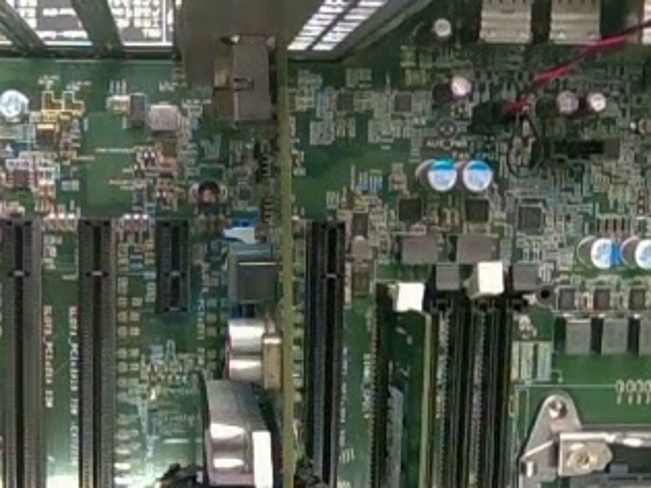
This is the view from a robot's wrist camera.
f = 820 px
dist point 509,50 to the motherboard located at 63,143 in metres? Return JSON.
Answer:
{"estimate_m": 0.122}
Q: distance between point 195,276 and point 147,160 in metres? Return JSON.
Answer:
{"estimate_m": 0.034}
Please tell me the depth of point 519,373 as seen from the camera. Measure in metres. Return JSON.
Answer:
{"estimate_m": 0.237}
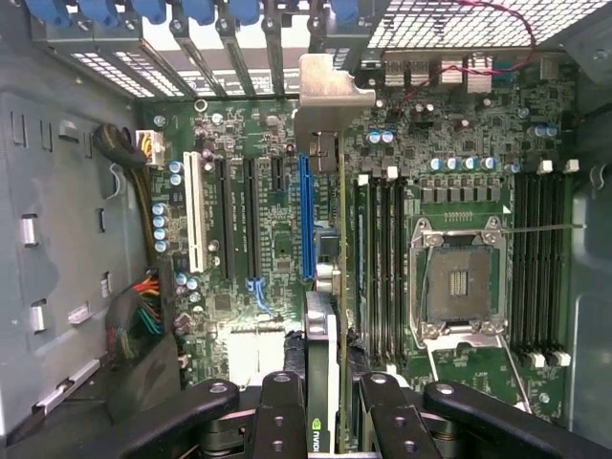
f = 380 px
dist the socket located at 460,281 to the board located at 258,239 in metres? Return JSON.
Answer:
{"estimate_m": 0.159}
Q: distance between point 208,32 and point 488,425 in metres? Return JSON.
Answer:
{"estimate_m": 0.178}
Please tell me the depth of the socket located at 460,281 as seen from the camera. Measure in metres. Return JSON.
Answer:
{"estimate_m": 0.292}
